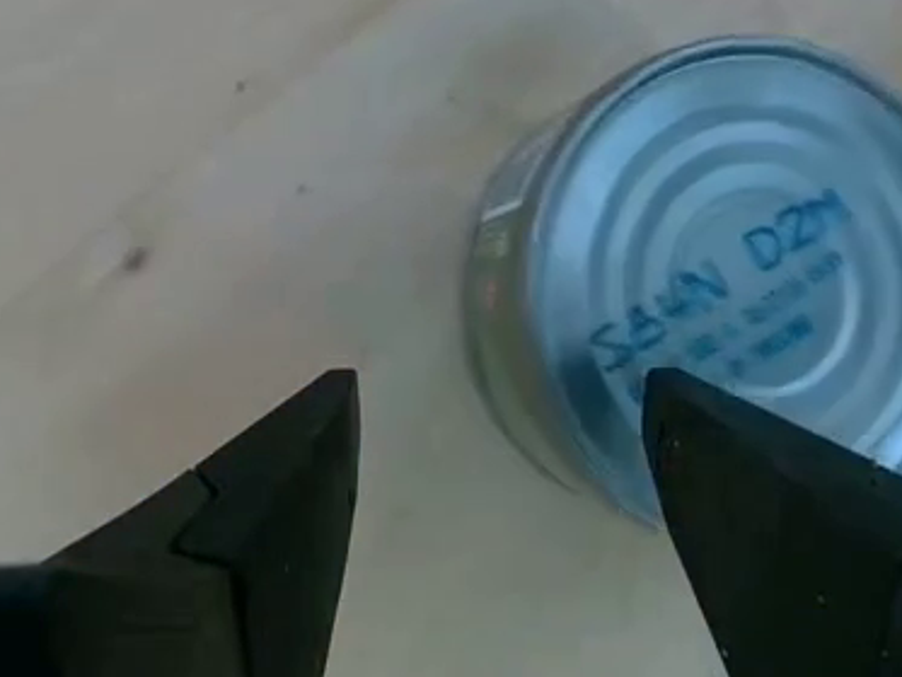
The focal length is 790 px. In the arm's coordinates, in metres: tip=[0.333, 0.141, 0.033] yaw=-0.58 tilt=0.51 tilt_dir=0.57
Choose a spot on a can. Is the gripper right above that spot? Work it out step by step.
Can: pixel (743, 276)
Going straight down, the gripper lands at: (442, 384)
Gap right in the picture ≈ 0.039 m
Gap up in the picture ≈ 0.017 m
Picture right, in the arm's axes = (cos(yaw), sin(yaw)) = (cos(-0.58), sin(-0.58)) = (0.836, -0.548)
Picture up, in the arm's axes = (-sin(yaw), cos(yaw)) = (0.548, 0.836)
Move = gap right · picture right + gap up · picture up = 0.039 · (0.836, -0.548) + 0.017 · (0.548, 0.836) = (0.042, -0.007) m
Goal = tip + move = (0.333, 0.141) + (0.042, -0.007) = (0.375, 0.134) m
Distance to move = √(0.042² + (-0.007)²) = 0.043 m
Lined up (within 0.02 m)? 0.043 ≥ 0.02, so no
